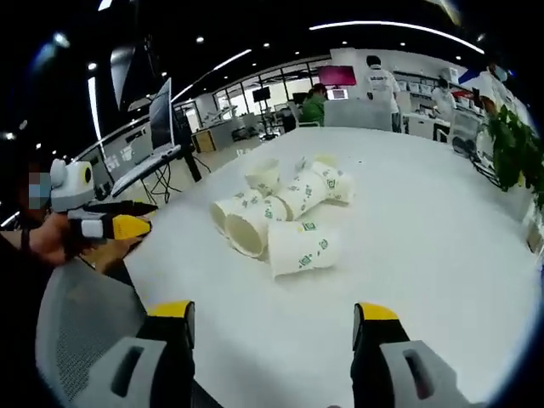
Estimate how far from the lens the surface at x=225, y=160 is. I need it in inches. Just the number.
139.6

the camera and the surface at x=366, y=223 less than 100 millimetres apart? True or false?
False

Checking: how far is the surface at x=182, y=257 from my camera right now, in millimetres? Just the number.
299

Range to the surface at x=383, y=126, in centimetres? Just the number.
79.5

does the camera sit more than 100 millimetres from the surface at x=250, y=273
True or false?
True

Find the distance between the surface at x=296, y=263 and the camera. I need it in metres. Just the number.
0.196

